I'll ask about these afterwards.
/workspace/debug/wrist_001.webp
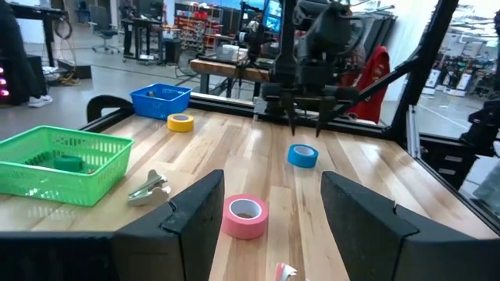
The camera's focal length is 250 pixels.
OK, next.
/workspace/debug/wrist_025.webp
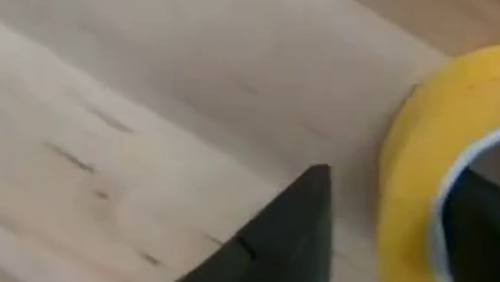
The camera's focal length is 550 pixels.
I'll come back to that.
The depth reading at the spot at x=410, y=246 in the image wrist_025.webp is 0.095 meters.
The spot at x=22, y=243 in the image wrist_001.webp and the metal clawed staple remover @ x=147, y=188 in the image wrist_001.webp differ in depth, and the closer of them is the spot at x=22, y=243 in the image wrist_001.webp.
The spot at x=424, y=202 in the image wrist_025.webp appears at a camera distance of 0.093 meters.
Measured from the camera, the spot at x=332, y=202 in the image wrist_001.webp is 0.096 meters away.
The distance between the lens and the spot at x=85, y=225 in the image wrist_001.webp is 0.307 meters.
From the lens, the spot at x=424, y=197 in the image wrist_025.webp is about 0.093 meters away.
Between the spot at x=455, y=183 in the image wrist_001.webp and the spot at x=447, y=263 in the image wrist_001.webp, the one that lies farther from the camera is the spot at x=455, y=183 in the image wrist_001.webp.
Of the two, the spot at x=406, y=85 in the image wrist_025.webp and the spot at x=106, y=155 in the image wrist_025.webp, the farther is the spot at x=106, y=155 in the image wrist_025.webp.
